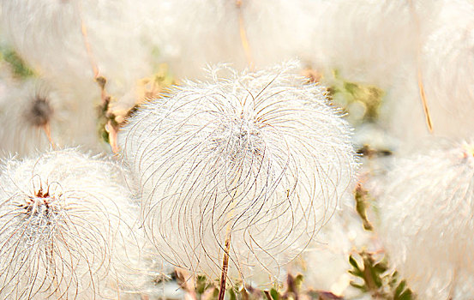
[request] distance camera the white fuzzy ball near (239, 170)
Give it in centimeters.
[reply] 19.5 cm
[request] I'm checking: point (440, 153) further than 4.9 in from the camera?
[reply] yes
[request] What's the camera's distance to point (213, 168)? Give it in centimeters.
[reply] 19.5 cm
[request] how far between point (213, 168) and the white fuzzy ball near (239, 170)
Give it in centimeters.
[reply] 0.6 cm
